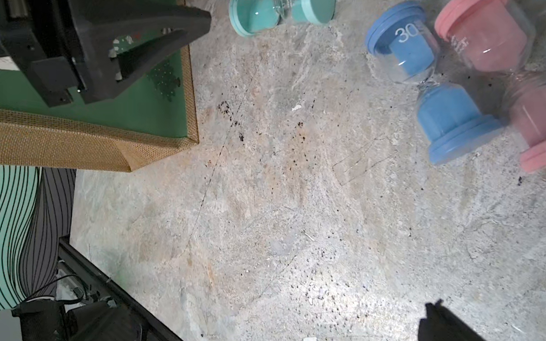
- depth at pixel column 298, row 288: 29.8 centimetres
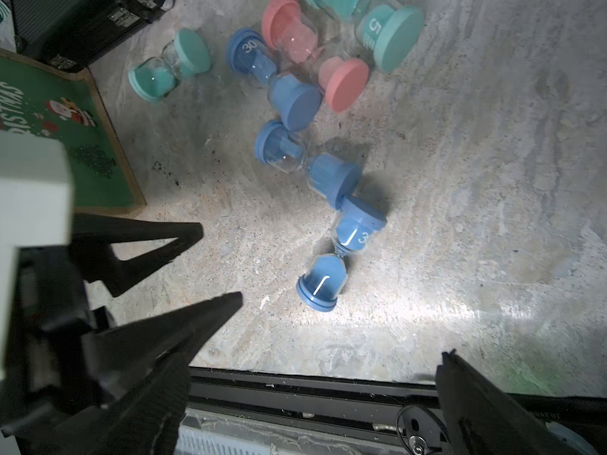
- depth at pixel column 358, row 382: 27.1 centimetres
